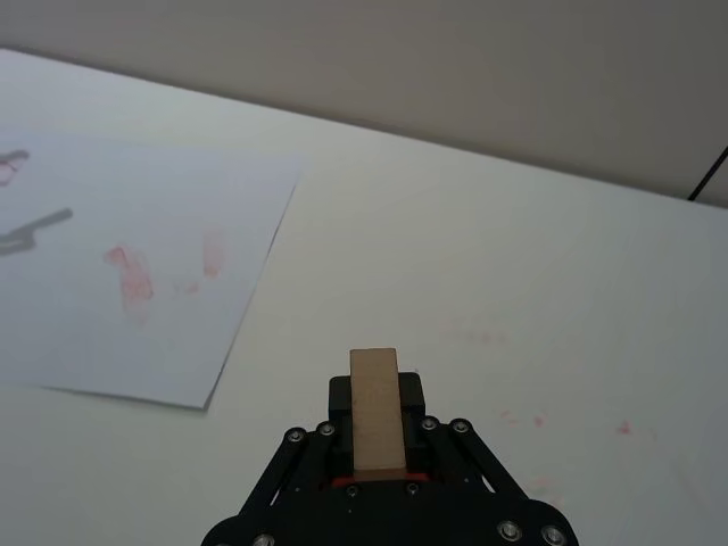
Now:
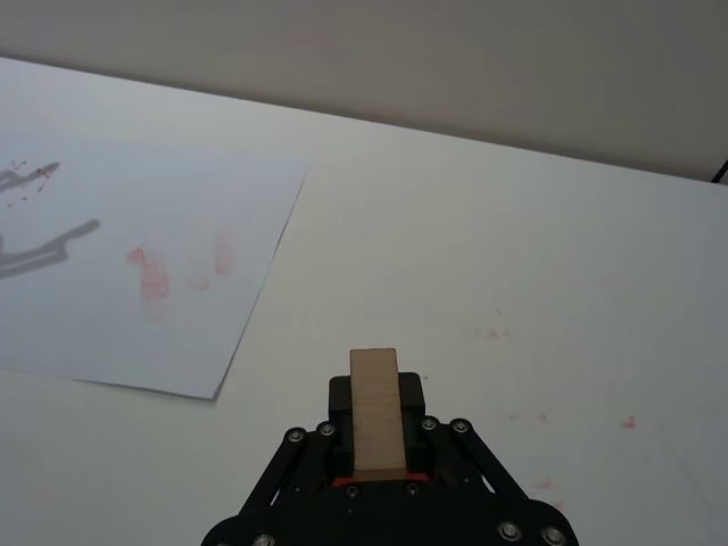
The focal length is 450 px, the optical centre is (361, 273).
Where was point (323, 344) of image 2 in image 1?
[321, 351]
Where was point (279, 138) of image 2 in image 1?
[269, 139]
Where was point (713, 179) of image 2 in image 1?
[690, 196]
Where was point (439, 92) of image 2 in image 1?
[434, 101]
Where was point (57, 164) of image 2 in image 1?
[25, 153]
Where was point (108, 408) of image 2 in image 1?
[84, 419]
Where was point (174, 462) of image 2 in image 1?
[160, 478]
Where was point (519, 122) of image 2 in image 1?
[511, 135]
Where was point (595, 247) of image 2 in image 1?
[588, 259]
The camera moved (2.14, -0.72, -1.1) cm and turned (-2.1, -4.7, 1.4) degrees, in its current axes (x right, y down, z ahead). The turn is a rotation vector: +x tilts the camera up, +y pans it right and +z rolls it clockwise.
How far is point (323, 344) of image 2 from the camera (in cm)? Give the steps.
Match in image 1: (321, 351)
Lens distortion: small
Corrected for the turn = (321, 351) rotated by (2.1, 4.7, -1.4) degrees = (360, 334)
Shift in x = 360 - 323 = 37 px
Pixels from centre = 360 - 361 = -1 px
Depth = (focal length · move right - pixels from centre · move ahead) / shift = (450 · 2.14 - (-1) · (-1.1)) / 37 = (963 - 1.1) / 37 = 961.9 / 37 = 26.0 cm
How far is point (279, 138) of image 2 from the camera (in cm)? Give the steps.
Match in image 1: (269, 139)
Lens distortion: small
Corrected for the turn = (269, 139) rotated by (2.1, 4.7, -1.4) degrees = (303, 125)
Shift in x = 303 - 279 = 24 px
Pixels from centre = 303 - 361 = -58 px
Depth = (focal length · move right - pixels from centre · move ahead) / shift = (450 · 2.14 - (-58) · (-1.1)) / 24 = (963 - 63.8) / 24 = 899.2 / 24 = 37.5 cm
